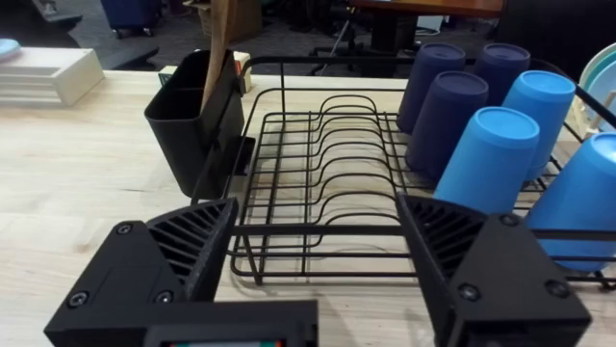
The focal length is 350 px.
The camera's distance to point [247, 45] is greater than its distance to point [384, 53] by 58.0 inches.
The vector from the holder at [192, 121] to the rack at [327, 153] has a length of 8.4 inches.
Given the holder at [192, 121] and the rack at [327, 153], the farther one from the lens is the rack.
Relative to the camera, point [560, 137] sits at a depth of 19.2 inches.
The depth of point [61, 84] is 21.4 inches.
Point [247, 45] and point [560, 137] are 115.3 inches apart.
